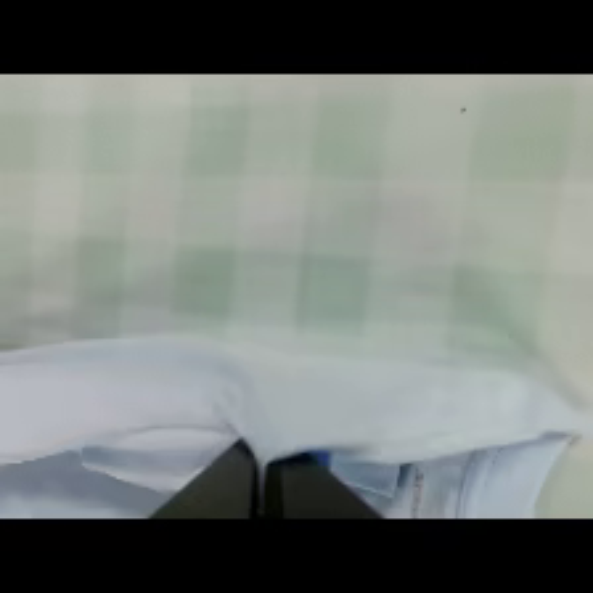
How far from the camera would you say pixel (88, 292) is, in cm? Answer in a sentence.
Measured from the camera, pixel (88, 292) is 39.4 centimeters away.

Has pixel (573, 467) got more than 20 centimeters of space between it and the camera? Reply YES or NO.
YES

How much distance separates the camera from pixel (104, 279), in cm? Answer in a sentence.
The distance from the camera to pixel (104, 279) is 38.7 centimeters.

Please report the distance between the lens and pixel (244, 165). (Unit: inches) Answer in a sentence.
The distance between the lens and pixel (244, 165) is 13.3 inches.

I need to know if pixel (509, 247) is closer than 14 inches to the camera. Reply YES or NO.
YES

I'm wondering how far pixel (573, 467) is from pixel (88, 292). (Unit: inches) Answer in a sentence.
From pixel (88, 292) to pixel (573, 467) it is 11.5 inches.

